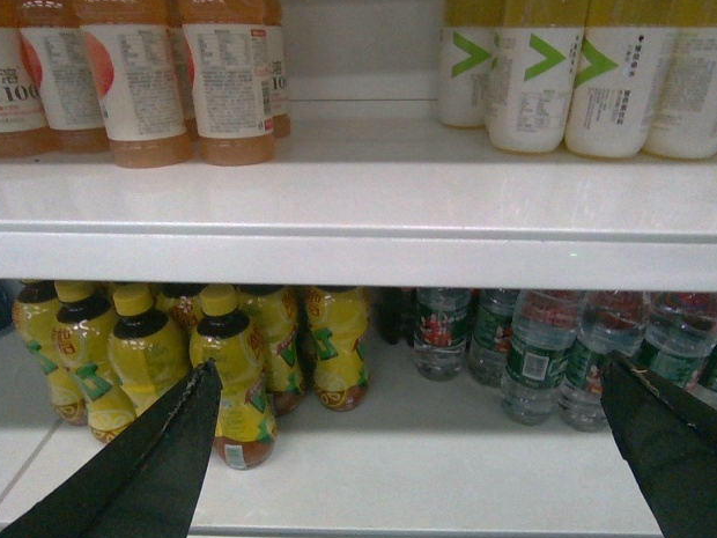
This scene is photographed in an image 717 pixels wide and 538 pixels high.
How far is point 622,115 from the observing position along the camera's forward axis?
1.211 ft

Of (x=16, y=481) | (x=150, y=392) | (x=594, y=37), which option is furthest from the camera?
(x=16, y=481)

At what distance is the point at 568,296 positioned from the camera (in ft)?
1.474

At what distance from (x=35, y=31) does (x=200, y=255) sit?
275mm

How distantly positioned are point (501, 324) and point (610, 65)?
28.4 centimetres

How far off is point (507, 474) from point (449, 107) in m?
0.399

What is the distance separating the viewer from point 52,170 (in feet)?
1.247

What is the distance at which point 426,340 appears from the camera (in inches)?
22.24

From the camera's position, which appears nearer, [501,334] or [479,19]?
[479,19]

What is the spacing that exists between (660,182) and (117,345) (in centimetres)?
45.9

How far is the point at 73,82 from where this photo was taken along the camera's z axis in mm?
404

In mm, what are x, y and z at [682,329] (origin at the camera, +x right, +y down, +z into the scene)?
(315, 59, 442)

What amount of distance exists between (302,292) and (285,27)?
30.1cm

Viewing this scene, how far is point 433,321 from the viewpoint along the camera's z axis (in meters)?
0.545

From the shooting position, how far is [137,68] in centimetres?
34.9

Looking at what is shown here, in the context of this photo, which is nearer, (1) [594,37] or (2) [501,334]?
(1) [594,37]

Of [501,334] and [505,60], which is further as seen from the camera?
[501,334]

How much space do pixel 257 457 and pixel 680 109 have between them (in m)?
0.496

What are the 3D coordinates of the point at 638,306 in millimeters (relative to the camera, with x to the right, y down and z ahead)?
(266, 35, 434)

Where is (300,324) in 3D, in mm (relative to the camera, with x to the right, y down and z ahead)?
(-66, 63, 526)

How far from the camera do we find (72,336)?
424 millimetres

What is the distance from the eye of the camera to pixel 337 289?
1.524ft

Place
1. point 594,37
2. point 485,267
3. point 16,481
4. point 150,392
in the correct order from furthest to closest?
point 16,481 → point 150,392 → point 594,37 → point 485,267
